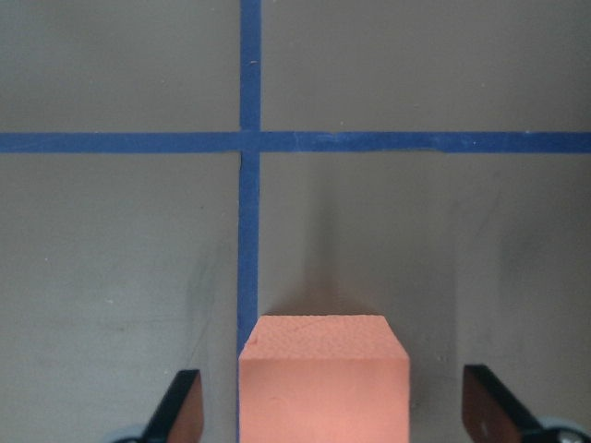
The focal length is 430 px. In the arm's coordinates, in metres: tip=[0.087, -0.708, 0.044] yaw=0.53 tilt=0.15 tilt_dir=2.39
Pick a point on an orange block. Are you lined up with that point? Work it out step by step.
Orange block: pixel (325, 377)
Spot straight below the gripper: (329, 376)
Gap right in the image ~ -0.002 m
Gap up in the image ~ 0.003 m
Image right, in the arm's axes = (cos(yaw), sin(yaw)) = (cos(0.53), sin(0.53)) = (0.863, 0.506)
Image up, in the arm's axes = (-sin(yaw), cos(yaw)) = (-0.506, 0.863)
Move = gap right * image right + gap up * image up = -0.002 * (0.863, 0.506) + 0.003 * (-0.506, 0.863) = (-0.003, 0.002) m
New position = tip + move = (0.087, -0.708) + (-0.003, 0.002) = (0.084, -0.706) m
Distance to move = sqrt((-0.003)**2 + 0.002**2) = 0.004 m
Lined up (within 0.02 m)? 0.004 < 0.02, so yes
